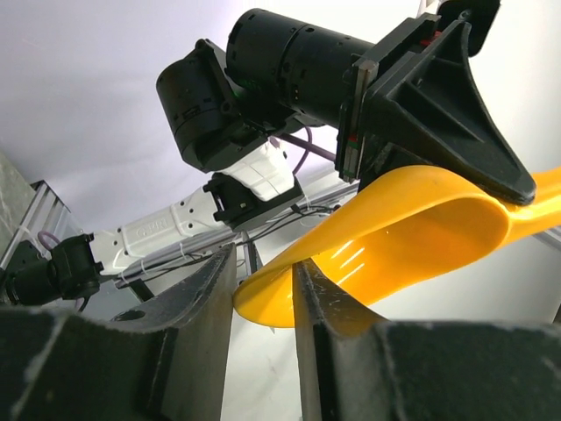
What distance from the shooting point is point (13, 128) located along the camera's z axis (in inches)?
25.79

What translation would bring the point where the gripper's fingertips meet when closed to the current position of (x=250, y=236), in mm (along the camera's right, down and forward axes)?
(-67, 42, 712)

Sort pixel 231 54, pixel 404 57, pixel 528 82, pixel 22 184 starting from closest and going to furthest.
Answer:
1. pixel 404 57
2. pixel 231 54
3. pixel 22 184
4. pixel 528 82

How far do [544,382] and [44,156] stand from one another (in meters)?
0.851

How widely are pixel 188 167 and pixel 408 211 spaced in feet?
2.440

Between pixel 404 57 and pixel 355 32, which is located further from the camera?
pixel 355 32

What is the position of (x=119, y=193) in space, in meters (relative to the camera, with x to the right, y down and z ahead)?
(-0.372, -0.045, 0.796)

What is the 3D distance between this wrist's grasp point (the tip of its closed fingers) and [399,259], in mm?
78

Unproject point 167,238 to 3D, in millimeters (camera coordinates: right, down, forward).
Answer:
(-166, 38, 512)

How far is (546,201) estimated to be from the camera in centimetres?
15.0

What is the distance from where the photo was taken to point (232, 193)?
50.2 cm

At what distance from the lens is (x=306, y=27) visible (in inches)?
8.60

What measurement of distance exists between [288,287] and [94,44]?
67.6 centimetres

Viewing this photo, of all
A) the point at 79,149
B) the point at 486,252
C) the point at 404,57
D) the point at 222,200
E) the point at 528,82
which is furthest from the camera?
the point at 528,82

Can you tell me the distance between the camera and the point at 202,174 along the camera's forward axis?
2.759 feet

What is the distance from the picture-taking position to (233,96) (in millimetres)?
249

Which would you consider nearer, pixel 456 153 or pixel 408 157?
pixel 456 153

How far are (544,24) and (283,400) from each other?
1694mm

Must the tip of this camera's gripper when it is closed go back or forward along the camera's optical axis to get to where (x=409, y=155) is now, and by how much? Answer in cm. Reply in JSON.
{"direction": "forward", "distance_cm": 3.6}

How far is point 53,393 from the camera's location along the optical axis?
0.107 feet

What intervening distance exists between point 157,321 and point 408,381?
0.179ft

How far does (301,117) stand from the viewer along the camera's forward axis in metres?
0.303

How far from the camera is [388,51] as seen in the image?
0.178m

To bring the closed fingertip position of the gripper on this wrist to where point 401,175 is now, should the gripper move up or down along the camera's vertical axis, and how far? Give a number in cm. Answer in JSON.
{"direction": "up", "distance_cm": 3.3}

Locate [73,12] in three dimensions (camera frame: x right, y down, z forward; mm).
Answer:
(-358, -347, 589)

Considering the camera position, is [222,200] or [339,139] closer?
[339,139]

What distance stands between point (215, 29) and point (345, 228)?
0.671 meters
